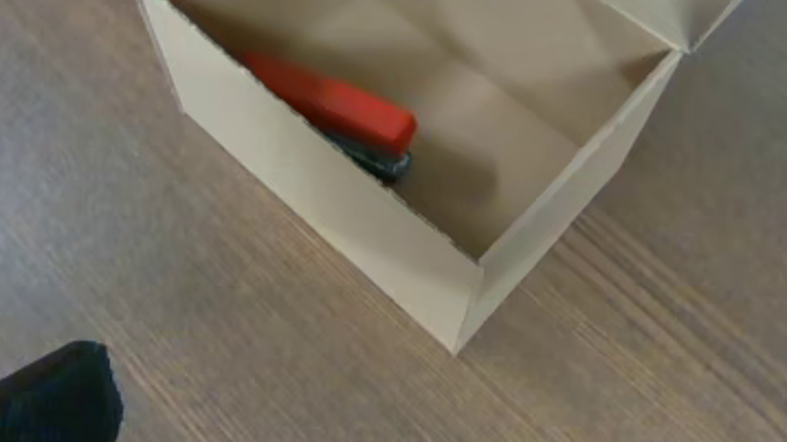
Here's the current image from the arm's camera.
**Question:** The box at pixel (526, 56) — how far ahead of the fingertips along the approach axis? [mm]
**Answer:** About 281 mm, forward only.

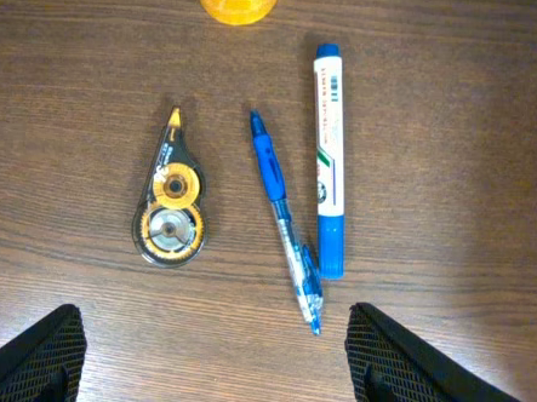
**Question:** The blue pen at pixel (304, 274) — how far ahead of the fingertips along the approach axis? [mm]
**Answer:** About 124 mm, forward only.

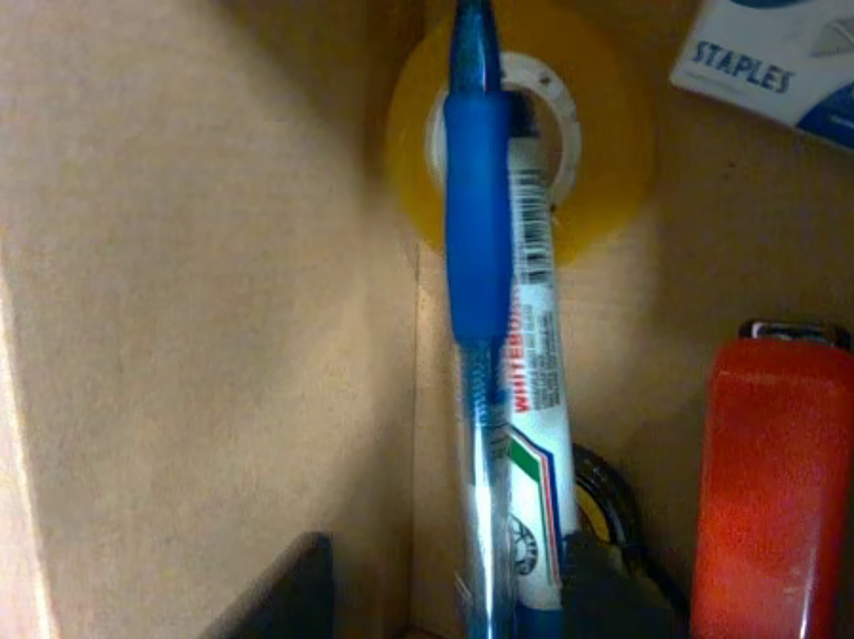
**Question:** The blue pen at pixel (478, 244) — how far ahead of the fingertips along the approach axis? [mm]
**Answer:** About 36 mm, forward only.

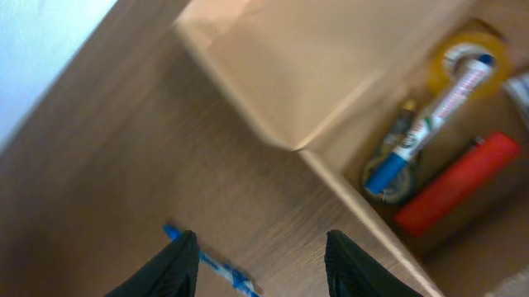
**Question:** The tape roll at pixel (471, 44) — how far ahead of the fingertips along the approach axis? [mm]
**Answer:** About 169 mm, forward only.

